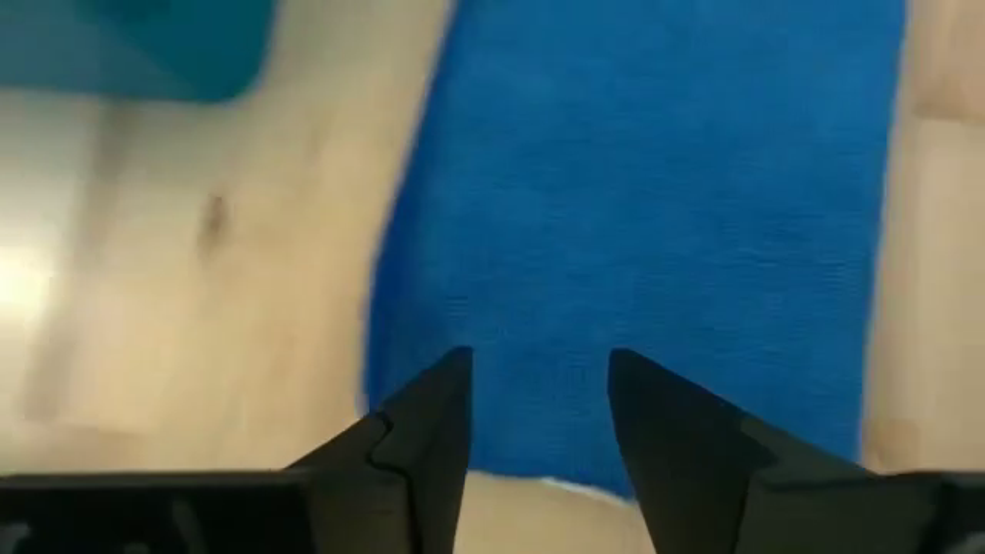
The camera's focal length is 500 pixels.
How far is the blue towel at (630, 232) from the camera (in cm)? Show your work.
Actual size ≈ 14.3 cm
Opposite edges: (395, 207), (873, 259)
Size in pixels = √((873 − 395)² + (259 − 207)²) = 481 px
Distance = focal length × actual size / size in pixels = 500 × 14.3 / 481 = 14.9 cm
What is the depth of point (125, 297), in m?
0.153
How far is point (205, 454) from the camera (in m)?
0.144
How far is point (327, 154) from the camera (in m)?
0.158
